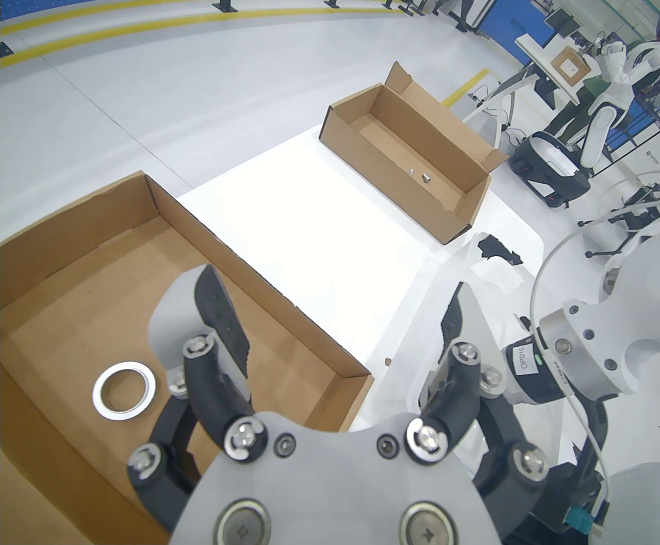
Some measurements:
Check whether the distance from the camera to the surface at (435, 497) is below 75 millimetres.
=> Yes.
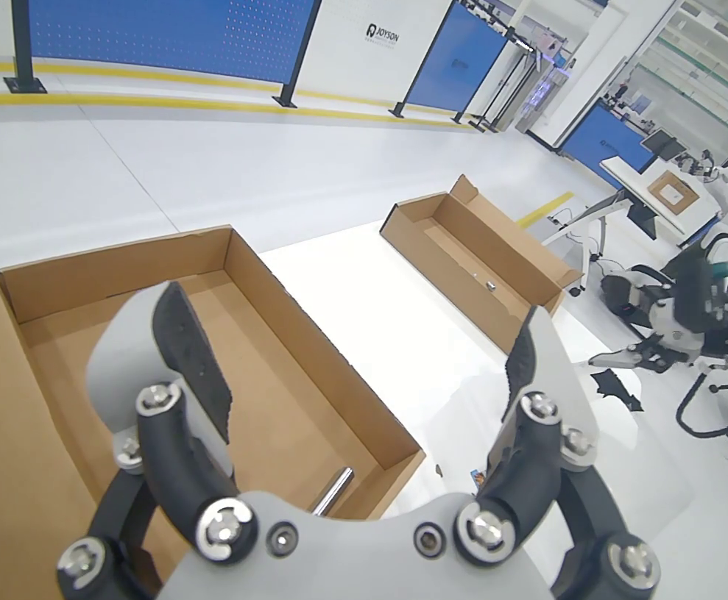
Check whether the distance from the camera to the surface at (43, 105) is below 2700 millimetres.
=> Yes.
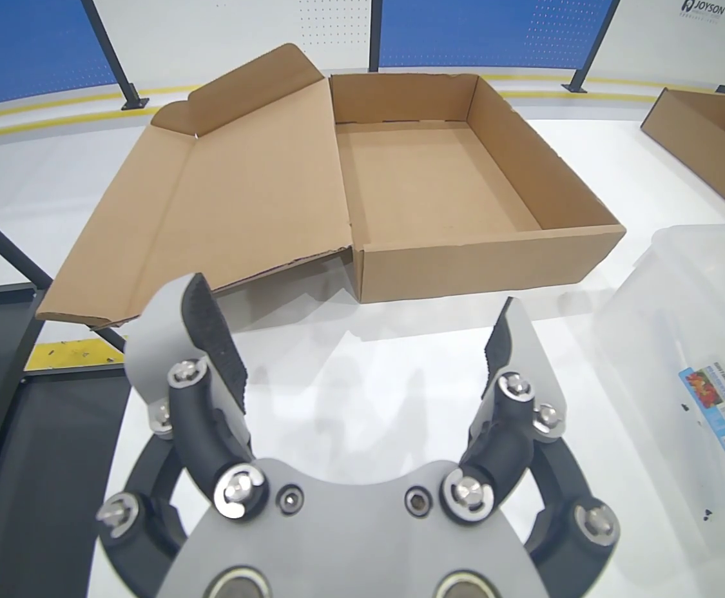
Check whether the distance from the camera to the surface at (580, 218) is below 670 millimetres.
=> Yes.
